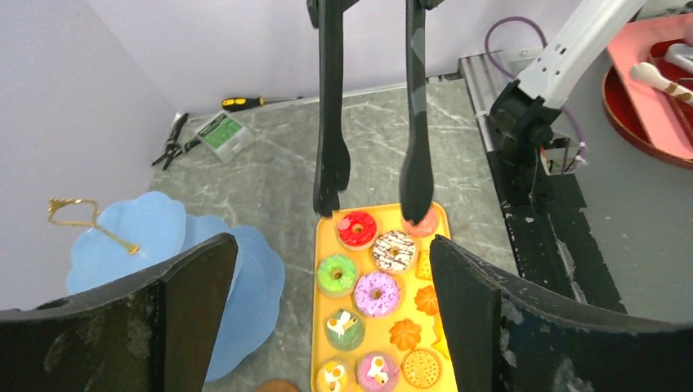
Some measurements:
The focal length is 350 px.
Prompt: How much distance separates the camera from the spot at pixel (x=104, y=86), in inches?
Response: About 27.4 inches.

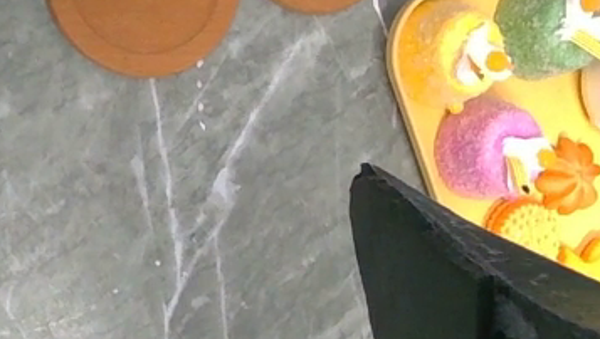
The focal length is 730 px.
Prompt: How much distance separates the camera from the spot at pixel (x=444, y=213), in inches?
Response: About 4.6 inches.

